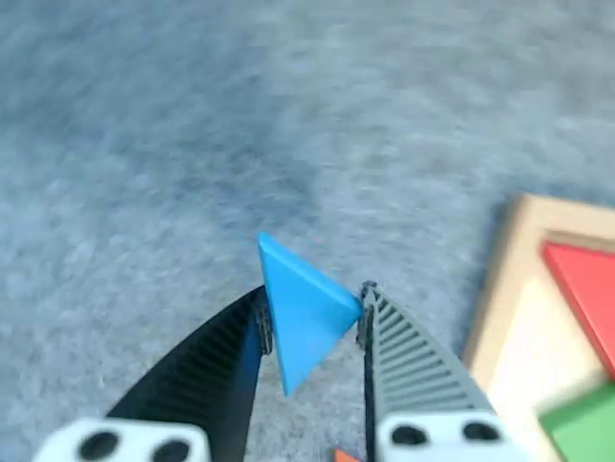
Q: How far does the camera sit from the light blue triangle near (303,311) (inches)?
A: Estimated at 4.7 inches.
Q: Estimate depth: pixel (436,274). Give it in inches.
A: Close to 6.1 inches.
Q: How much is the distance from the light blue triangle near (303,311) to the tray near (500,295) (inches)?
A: approx 2.9 inches
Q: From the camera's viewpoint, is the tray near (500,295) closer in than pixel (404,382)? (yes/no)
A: No
